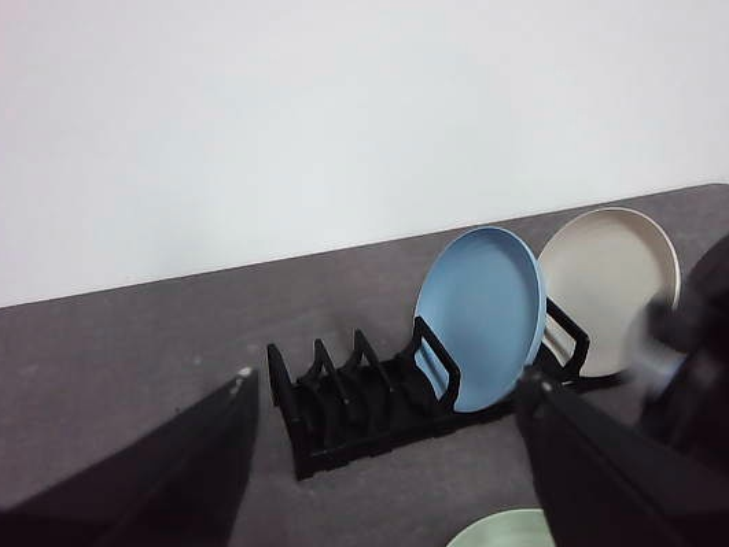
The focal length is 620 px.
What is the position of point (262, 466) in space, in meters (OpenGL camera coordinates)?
(-0.100, -0.191, -0.624)

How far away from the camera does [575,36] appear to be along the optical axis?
35.93 inches

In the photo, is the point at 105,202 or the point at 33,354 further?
the point at 105,202

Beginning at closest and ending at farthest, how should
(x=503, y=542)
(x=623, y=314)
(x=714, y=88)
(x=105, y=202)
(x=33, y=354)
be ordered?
(x=503, y=542) → (x=623, y=314) → (x=33, y=354) → (x=105, y=202) → (x=714, y=88)

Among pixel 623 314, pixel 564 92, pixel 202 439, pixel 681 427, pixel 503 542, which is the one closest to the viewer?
pixel 202 439

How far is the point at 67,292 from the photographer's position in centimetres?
88.2

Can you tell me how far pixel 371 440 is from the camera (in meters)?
0.623

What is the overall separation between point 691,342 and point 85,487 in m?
0.301

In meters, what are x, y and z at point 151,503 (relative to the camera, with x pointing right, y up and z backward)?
(-0.029, -0.031, -0.087)

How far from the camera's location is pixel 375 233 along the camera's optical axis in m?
0.989

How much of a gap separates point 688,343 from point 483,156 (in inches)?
27.63

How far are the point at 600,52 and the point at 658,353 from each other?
0.743m

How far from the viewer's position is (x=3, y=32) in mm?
706

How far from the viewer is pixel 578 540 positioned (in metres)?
0.104

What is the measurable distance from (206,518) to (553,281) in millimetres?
712

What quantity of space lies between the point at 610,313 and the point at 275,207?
1.581 ft

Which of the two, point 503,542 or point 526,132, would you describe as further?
point 526,132

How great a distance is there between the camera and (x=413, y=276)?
90.8 cm

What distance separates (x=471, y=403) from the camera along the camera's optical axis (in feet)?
2.084

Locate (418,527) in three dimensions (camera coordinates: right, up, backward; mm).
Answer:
(48, -228, -563)

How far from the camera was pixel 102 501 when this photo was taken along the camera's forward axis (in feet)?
0.270

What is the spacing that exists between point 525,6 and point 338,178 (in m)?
0.359

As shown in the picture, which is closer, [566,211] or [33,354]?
[33,354]
